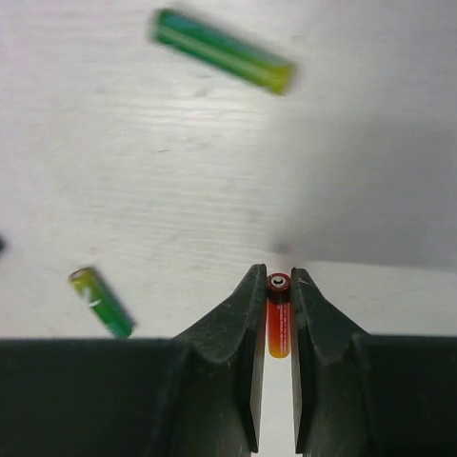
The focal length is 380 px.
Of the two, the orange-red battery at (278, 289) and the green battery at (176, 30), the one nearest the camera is the green battery.
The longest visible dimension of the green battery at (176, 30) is 44 millimetres.
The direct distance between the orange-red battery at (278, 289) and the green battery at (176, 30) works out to 90 millimetres.
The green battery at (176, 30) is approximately 10 millimetres in width.
